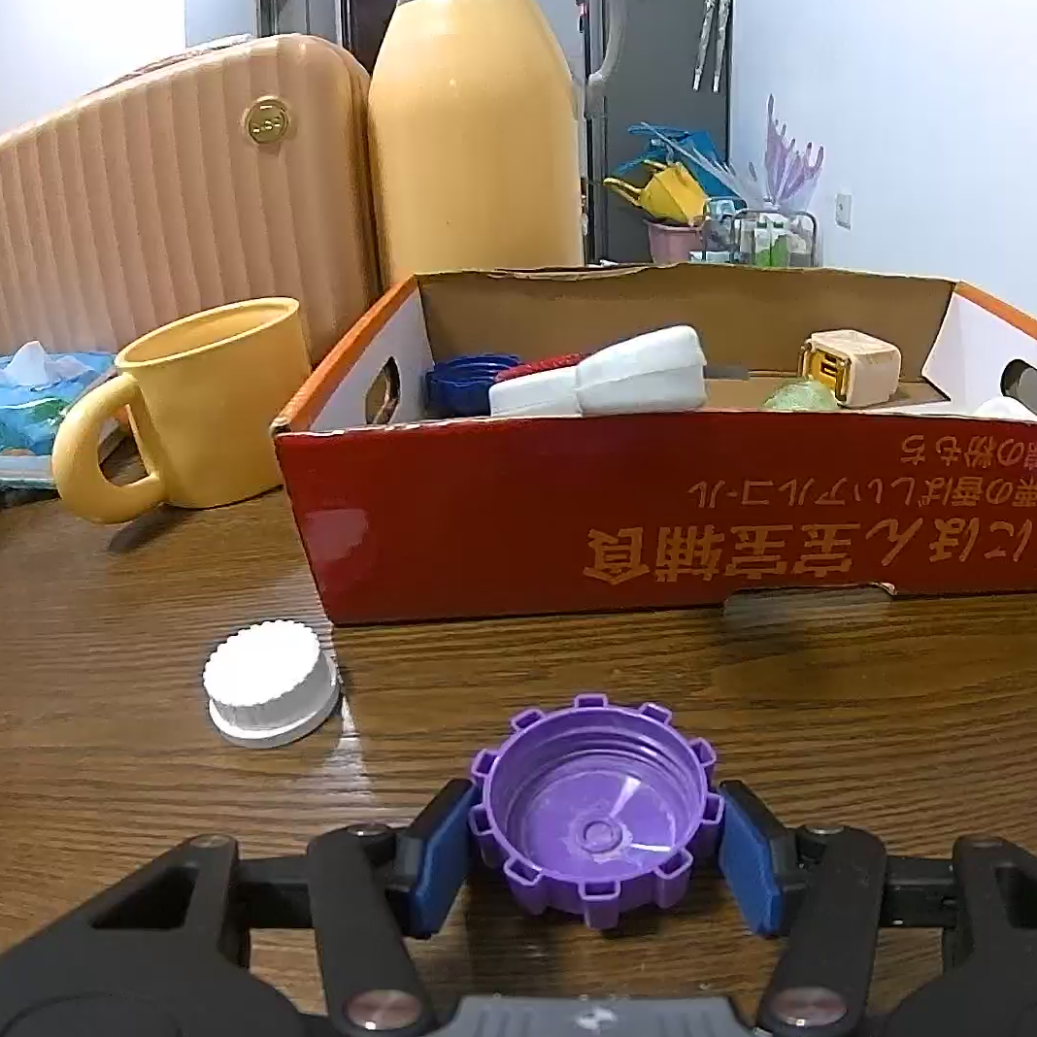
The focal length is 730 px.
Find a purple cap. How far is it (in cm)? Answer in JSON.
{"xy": [599, 811], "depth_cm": 15.3}
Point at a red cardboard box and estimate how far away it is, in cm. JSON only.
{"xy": [420, 517], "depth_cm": 20.3}
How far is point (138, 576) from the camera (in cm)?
26.2
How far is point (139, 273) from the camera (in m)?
0.363
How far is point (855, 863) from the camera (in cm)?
9.3
